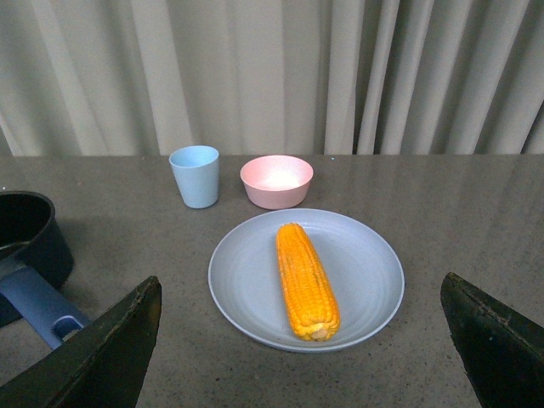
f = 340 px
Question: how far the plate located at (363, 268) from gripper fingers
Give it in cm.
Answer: 33.8

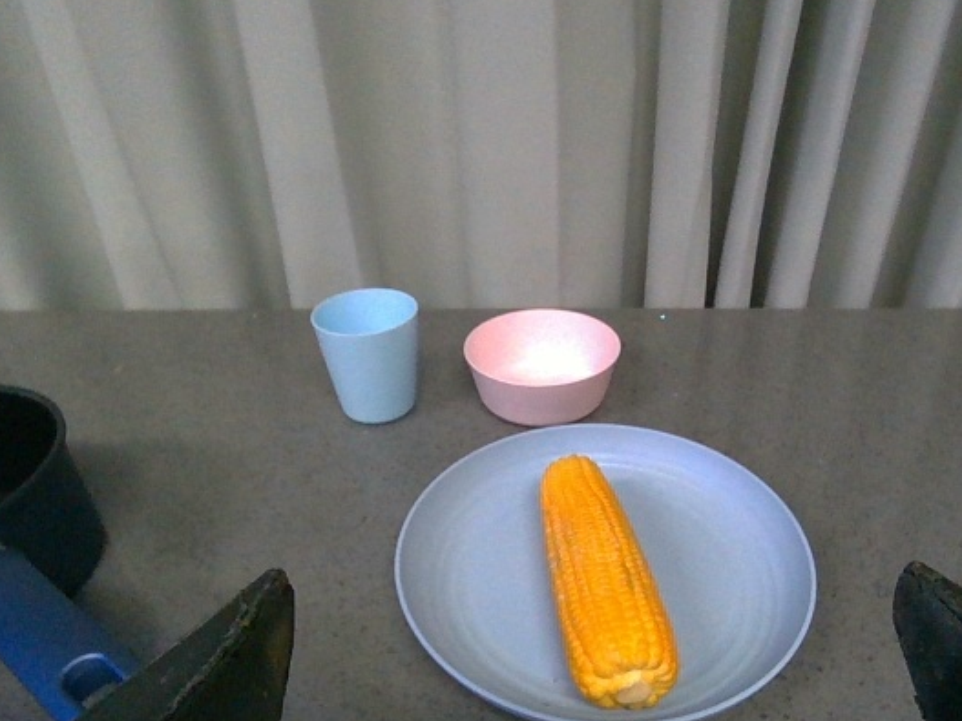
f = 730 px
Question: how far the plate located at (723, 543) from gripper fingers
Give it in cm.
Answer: 34.0

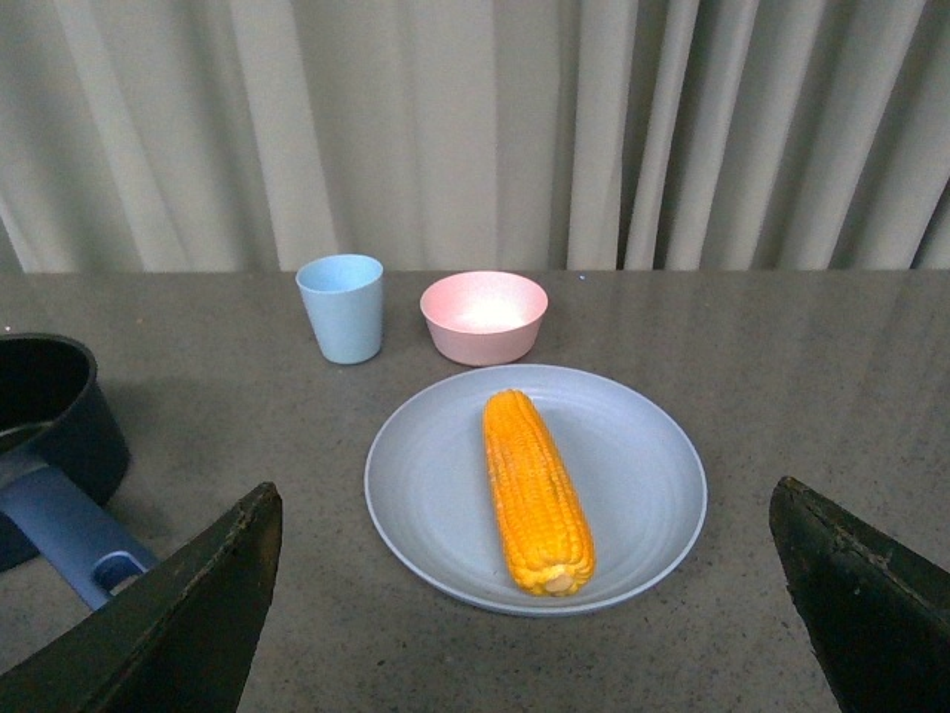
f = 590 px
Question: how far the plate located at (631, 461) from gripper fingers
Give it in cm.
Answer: 34.2

